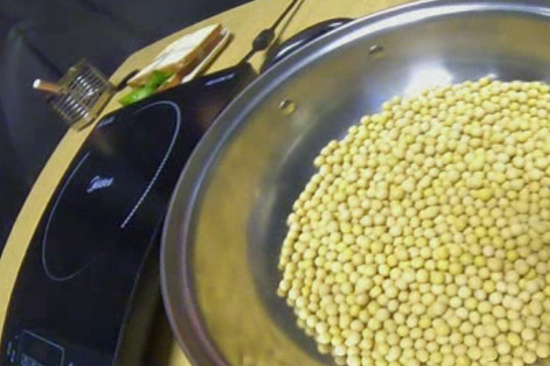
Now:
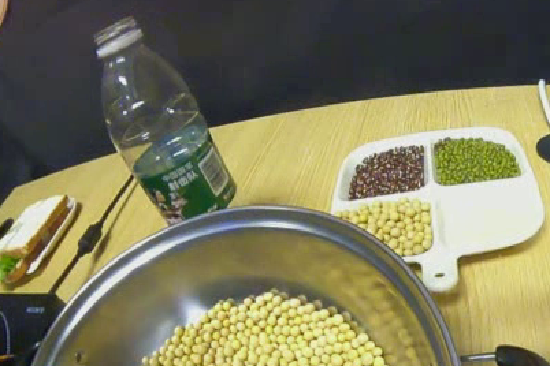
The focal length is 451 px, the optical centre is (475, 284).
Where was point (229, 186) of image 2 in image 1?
out of view
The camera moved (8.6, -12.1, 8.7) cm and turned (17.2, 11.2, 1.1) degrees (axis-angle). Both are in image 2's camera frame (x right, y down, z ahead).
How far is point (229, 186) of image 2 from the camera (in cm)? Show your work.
In image 1: out of view, so can't triangulate
Depth by eye ≈ 28.3 cm
